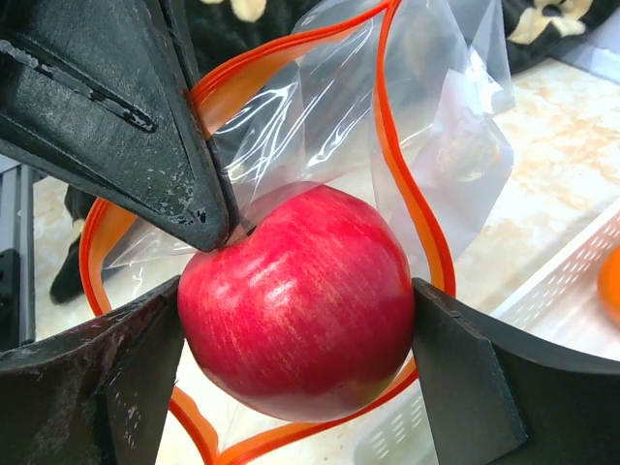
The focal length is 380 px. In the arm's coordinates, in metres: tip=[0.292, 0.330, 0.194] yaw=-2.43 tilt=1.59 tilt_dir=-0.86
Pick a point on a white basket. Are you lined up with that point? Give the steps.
White basket: pixel (556, 307)
Going straight down, the gripper lands at: (300, 287)
Error right in the picture: about 0.170 m
Error up in the picture: about 0.069 m, after correcting for the viewing angle (in raw pixels, the point is below the landing spot)
Picture right, in the arm's axes = (cos(yaw), sin(yaw)) = (cos(-2.43), sin(-2.43)) = (-0.757, -0.653)
Picture up, in the arm's axes = (-sin(yaw), cos(yaw)) = (0.653, -0.757)
Move = error right * picture right + error up * picture up = 0.170 * (-0.757, -0.653) + 0.069 * (0.653, -0.757) = (-0.084, -0.163) m
Goal = tip + move = (0.292, 0.330) + (-0.084, -0.163) = (0.208, 0.167) m
Length of the move = sqrt((-0.084)^2 + (-0.163)^2) = 0.183 m
Lined up (within 0.02 m)? 0.183 >= 0.02, so no
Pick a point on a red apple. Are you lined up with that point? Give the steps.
Red apple: pixel (295, 312)
Going straight down, the gripper lands at: (300, 287)
Error right in the picture: about 0.007 m
Error up in the picture: about -0.034 m
Picture right, in the arm's axes = (cos(yaw), sin(yaw)) = (cos(-2.43), sin(-2.43)) = (-0.757, -0.653)
Picture up, in the arm's axes = (-sin(yaw), cos(yaw)) = (0.653, -0.757)
Move = error right * picture right + error up * picture up = 0.007 * (-0.757, -0.653) + (-0.034) * (0.653, -0.757) = (-0.028, 0.021) m
Goal = tip + move = (0.292, 0.330) + (-0.028, 0.021) = (0.264, 0.351) m
Length of the move = sqrt((-0.028)^2 + 0.021^2) = 0.035 m
Lined up (within 0.02 m)? 0.035 >= 0.02, so no
